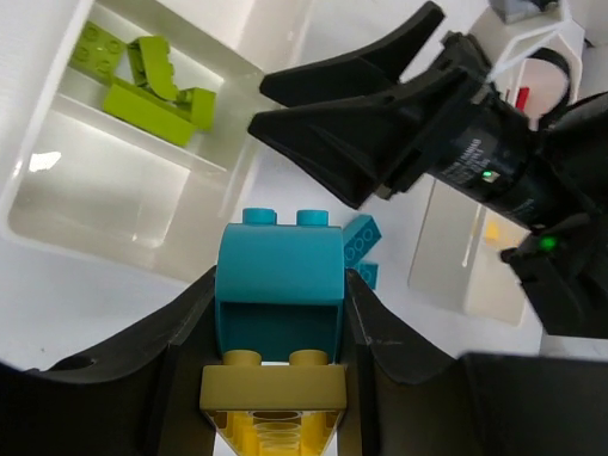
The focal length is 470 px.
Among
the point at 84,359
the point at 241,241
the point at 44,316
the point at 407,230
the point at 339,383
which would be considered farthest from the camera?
the point at 407,230

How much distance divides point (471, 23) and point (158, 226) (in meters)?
0.50

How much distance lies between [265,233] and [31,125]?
0.644 ft

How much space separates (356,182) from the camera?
27.6 centimetres

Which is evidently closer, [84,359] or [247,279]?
[84,359]

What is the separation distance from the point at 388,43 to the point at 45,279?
11.61 inches

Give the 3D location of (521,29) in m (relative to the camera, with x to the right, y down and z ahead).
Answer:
(0.113, -0.103, 0.244)

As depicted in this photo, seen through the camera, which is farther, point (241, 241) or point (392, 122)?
point (392, 122)

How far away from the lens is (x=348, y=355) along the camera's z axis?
0.08m

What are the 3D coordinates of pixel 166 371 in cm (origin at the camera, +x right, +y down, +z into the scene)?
(-2.3, 2.4, 7.8)

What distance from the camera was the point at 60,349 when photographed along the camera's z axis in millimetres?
355

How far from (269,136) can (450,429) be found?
23.8cm

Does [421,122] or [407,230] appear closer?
[421,122]

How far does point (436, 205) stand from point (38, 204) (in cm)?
44.7

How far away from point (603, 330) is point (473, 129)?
0.15 m

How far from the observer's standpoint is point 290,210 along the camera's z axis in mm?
476

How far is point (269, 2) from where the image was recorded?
16.05 inches

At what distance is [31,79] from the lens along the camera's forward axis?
0.33m

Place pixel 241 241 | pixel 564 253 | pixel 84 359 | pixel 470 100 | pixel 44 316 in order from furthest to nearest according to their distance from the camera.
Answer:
pixel 44 316
pixel 564 253
pixel 470 100
pixel 241 241
pixel 84 359

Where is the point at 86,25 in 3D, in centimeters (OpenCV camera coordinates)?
(-15.2, -14.2, 32.3)

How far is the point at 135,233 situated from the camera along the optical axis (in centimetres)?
38.1

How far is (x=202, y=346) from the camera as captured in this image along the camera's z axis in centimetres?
10.3

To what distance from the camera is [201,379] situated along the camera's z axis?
102 mm
